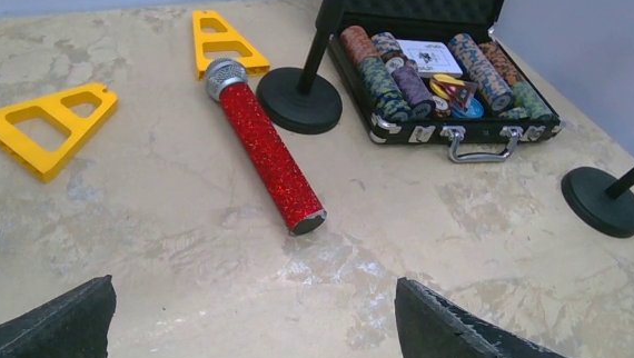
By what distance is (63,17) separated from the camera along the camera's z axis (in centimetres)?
58.2

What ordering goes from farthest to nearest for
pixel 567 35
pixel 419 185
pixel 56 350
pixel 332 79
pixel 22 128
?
pixel 567 35, pixel 332 79, pixel 419 185, pixel 22 128, pixel 56 350

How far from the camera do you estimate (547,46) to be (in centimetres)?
86.1

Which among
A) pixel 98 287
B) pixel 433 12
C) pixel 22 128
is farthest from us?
pixel 433 12

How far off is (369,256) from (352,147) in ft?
0.504

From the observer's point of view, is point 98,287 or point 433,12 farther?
point 433,12

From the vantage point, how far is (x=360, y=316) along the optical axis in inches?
17.19

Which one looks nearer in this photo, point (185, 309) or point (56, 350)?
point (56, 350)

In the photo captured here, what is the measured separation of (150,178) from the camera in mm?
465

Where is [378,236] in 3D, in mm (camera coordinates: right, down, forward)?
(64, 61, 508)

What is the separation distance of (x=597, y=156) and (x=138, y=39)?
670mm

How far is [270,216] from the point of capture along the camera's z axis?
1.574ft

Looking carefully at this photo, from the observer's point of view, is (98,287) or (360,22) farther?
(360,22)

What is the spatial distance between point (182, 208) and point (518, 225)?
1.289 feet

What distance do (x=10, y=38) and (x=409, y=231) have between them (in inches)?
19.84

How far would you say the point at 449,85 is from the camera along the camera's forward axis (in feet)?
2.278

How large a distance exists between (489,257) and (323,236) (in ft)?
0.632

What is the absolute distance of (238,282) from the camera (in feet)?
1.380

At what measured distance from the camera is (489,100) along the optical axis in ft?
2.284

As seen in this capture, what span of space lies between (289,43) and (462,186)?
0.309m

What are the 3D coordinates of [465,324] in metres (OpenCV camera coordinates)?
(0.032, 0.031, 0.103)

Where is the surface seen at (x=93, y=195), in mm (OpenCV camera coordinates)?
(-209, 15, 432)

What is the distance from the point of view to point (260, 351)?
0.385 metres
